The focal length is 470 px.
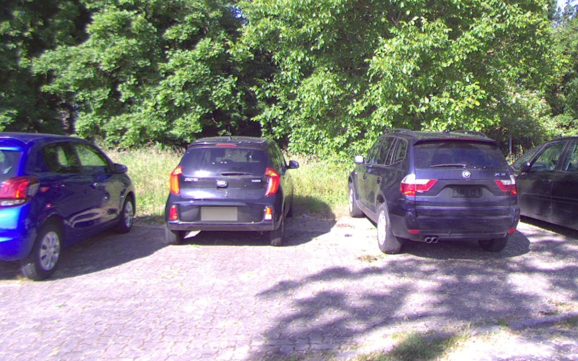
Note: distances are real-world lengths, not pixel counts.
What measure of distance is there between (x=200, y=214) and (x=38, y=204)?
1.97 m

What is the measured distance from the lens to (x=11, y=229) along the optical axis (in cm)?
499

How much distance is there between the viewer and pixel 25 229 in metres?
5.17

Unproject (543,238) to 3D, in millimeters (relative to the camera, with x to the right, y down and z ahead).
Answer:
(4049, 911, 7104)

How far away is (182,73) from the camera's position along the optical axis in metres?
17.0

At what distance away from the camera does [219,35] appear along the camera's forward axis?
1822 centimetres

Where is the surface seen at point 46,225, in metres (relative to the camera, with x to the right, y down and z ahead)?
(-2.56, 0.44, 5.55)

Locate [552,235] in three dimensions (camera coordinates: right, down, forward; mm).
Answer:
(4338, 886, 7317)

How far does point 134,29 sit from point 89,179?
1238 centimetres

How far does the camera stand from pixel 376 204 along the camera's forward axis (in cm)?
679

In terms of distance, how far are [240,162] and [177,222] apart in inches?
43.2

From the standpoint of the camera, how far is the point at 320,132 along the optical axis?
16.7 meters

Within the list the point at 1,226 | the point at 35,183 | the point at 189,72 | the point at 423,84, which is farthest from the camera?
the point at 189,72

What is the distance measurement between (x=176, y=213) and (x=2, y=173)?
199cm

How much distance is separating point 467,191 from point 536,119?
19433 millimetres

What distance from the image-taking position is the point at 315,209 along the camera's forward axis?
960 centimetres

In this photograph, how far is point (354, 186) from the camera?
345 inches

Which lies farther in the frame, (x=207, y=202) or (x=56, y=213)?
(x=207, y=202)

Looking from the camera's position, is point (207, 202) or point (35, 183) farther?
point (207, 202)

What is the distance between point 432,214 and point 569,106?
967 inches

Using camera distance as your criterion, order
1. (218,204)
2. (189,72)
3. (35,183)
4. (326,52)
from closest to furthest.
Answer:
1. (35,183)
2. (218,204)
3. (326,52)
4. (189,72)

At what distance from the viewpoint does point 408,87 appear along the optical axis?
13832 millimetres

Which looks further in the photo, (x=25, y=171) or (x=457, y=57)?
(x=457, y=57)
